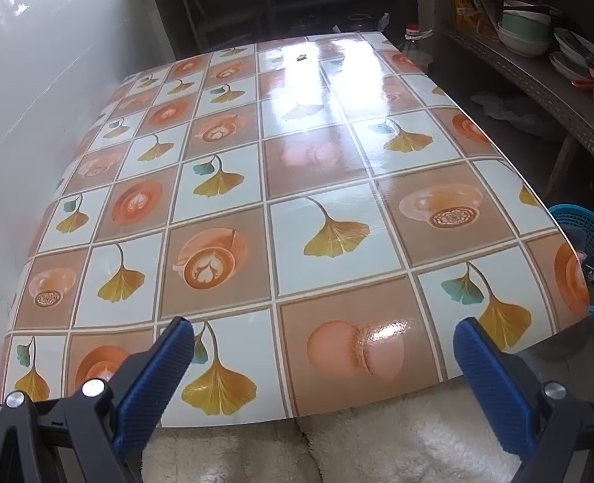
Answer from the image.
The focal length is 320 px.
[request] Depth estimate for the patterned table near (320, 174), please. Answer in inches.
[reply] 11.6 in or so.
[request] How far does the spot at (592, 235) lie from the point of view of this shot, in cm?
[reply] About 48.9 cm.
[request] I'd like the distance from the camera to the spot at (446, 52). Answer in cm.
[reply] Its depth is about 93.4 cm.
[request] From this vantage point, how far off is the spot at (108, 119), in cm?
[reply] That's 49.3 cm.
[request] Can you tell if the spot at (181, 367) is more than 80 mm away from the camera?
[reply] Yep
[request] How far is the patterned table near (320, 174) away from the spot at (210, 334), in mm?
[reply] Approximately 172 mm.
